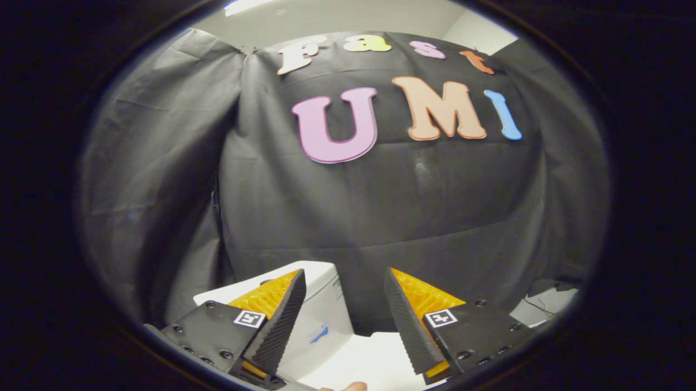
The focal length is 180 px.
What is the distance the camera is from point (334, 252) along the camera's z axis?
22.21 inches

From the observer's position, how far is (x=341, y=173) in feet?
1.852

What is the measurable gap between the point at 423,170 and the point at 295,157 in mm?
420

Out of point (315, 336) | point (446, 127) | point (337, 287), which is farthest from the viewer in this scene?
point (446, 127)

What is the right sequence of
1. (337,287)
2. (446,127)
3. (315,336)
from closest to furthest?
1. (315,336)
2. (337,287)
3. (446,127)

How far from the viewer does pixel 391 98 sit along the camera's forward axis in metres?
0.540

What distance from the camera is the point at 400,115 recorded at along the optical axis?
53.9cm

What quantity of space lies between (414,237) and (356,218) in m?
0.202

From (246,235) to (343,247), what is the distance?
36.3 centimetres

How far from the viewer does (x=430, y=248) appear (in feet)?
1.748

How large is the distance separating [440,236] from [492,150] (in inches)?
16.74

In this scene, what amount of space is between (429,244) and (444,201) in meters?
0.167

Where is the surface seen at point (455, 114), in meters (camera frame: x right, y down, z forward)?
(0.386, -0.339, 0.507)

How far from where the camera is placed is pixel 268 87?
600mm

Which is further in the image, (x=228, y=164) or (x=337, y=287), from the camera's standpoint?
(x=228, y=164)

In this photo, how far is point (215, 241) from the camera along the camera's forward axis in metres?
0.523

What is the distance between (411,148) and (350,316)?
2.410 ft

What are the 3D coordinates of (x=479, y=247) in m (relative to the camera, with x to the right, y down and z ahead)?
(0.479, 0.214, 0.509)

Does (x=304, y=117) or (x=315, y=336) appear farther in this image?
(x=304, y=117)

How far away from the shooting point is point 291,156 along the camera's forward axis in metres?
0.580

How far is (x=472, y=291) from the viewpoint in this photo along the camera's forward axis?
50.2cm

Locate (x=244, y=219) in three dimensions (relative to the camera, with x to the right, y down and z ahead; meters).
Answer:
(-0.382, 0.098, 0.583)

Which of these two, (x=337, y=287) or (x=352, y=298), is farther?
(x=352, y=298)
